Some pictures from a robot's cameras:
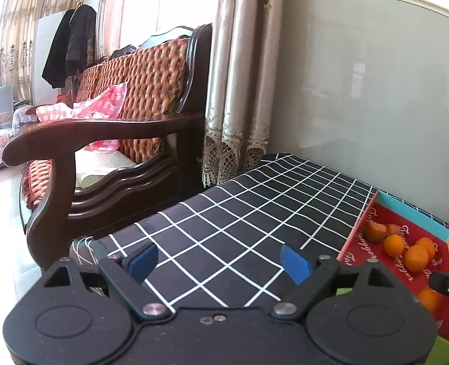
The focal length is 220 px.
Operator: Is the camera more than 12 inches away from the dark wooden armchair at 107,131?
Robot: yes
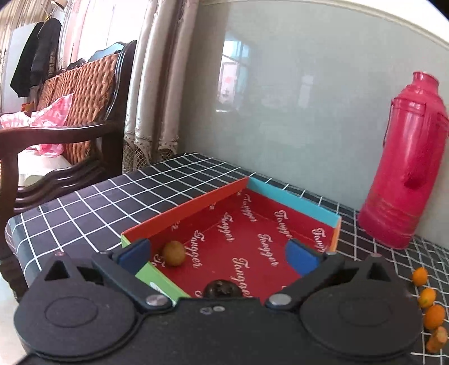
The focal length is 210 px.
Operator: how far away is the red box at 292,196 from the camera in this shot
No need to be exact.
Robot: 12 inches
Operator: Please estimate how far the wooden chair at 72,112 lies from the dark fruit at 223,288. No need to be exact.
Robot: 39 inches
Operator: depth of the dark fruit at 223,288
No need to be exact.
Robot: 7 inches
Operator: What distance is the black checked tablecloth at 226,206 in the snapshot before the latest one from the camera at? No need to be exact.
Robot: 13 inches
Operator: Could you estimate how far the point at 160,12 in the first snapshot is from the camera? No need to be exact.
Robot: 39 inches
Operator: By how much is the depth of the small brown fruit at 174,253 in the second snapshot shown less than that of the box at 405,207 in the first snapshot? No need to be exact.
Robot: 2 inches
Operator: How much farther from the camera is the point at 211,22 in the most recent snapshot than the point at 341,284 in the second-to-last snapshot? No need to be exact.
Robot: 17 inches
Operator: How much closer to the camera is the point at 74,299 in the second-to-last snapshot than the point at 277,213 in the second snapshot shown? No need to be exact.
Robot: 11 inches
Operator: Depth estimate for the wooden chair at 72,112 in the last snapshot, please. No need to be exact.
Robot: 29 inches
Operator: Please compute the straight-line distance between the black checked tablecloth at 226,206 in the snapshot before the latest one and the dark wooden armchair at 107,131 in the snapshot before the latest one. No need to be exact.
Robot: 13 inches
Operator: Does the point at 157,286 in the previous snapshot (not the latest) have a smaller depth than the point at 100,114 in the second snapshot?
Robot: yes
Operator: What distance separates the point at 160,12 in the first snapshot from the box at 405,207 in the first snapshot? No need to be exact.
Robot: 56 inches
